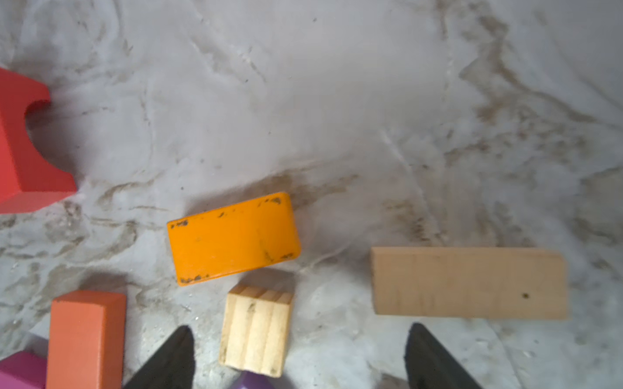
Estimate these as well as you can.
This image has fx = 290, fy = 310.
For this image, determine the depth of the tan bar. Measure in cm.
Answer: Approximately 12.6 cm.
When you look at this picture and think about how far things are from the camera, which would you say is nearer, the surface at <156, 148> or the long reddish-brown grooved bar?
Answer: Not found.
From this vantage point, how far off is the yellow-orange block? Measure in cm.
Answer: Approximately 13.4 cm.
